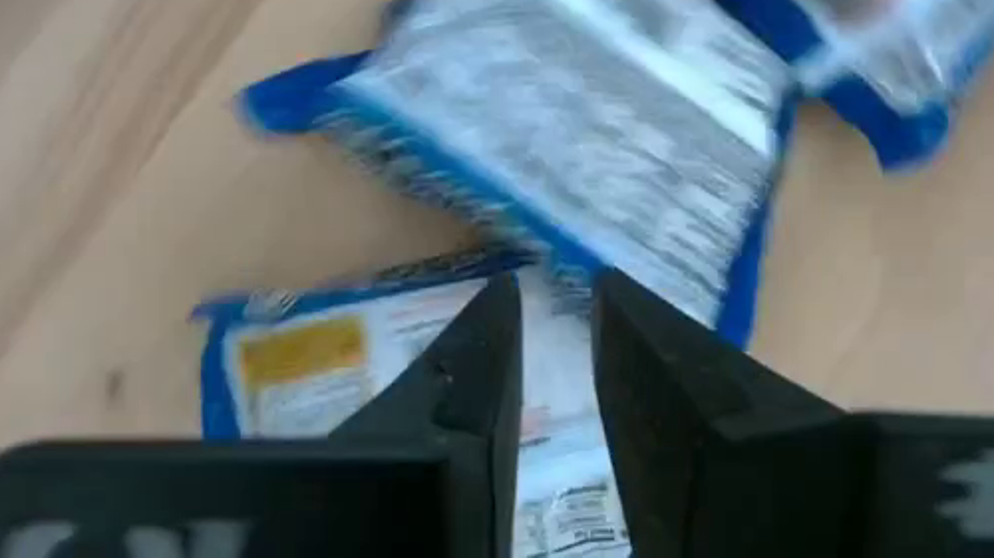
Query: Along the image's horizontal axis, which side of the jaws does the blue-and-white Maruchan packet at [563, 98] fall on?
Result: Right
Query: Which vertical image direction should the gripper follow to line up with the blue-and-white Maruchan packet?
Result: Up
